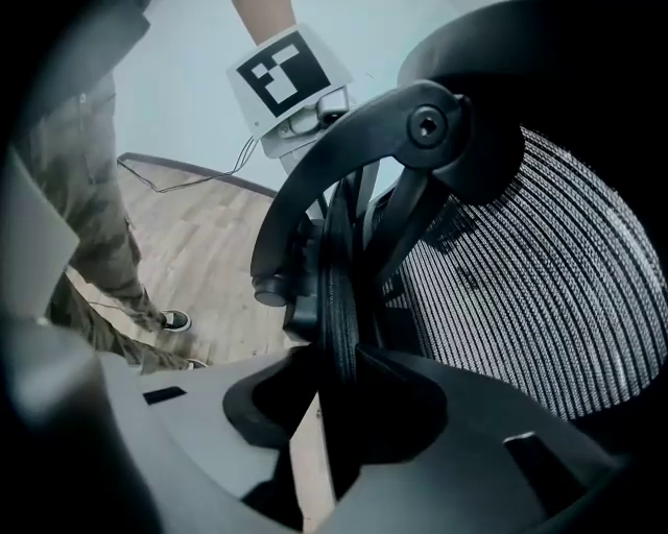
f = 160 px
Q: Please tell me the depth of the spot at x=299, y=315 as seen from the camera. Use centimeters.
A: In this image, the depth of the spot at x=299, y=315 is roughly 10.4 centimeters.
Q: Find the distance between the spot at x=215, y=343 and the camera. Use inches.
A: The camera sees the spot at x=215, y=343 at a depth of 25.7 inches.
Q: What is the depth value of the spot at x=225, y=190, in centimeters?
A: The range from the camera to the spot at x=225, y=190 is 129.0 centimeters.
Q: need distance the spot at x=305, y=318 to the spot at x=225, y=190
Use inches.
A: The spot at x=305, y=318 and the spot at x=225, y=190 are 69.6 inches apart.
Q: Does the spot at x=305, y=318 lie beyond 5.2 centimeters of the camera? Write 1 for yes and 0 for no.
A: 1
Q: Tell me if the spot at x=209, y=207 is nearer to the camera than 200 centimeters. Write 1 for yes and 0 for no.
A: 1
